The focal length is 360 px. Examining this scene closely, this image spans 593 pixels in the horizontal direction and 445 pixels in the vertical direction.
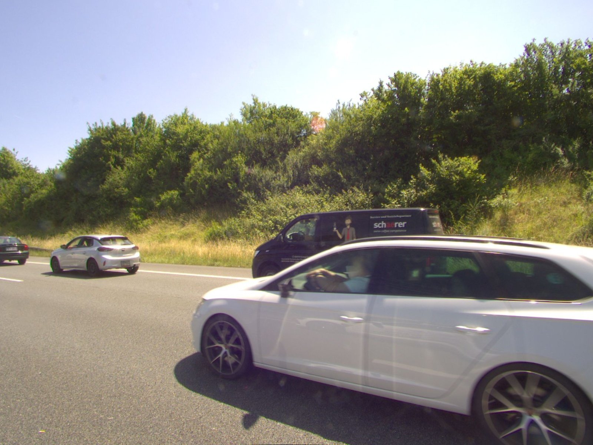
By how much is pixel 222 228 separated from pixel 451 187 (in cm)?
1323

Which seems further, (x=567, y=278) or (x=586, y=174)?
(x=586, y=174)

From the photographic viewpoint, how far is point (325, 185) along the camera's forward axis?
2324cm

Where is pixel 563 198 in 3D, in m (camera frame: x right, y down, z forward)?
(11.77, -1.01, 16.50)

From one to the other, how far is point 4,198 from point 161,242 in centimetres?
3652

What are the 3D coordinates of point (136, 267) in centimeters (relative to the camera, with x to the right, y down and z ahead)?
(-604, 163, 1357)

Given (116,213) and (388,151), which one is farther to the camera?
(116,213)

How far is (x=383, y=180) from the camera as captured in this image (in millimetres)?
19798

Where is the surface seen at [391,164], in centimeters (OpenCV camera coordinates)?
(591, -351, 2298)

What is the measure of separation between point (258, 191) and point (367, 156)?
307 inches

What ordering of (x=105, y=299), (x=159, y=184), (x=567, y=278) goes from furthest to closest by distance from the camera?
(x=159, y=184)
(x=105, y=299)
(x=567, y=278)

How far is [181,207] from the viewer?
29287 millimetres

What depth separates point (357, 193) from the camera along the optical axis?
20.7 m

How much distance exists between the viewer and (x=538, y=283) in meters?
2.52

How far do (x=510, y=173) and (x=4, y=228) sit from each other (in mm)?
52777

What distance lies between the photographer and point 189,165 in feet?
108

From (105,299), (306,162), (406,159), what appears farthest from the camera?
(306,162)

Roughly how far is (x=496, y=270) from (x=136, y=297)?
771 centimetres

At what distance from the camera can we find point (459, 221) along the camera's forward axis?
17.2 metres

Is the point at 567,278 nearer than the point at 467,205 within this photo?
Yes

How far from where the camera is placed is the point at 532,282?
102 inches

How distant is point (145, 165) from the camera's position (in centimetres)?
3641

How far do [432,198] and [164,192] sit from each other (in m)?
22.3
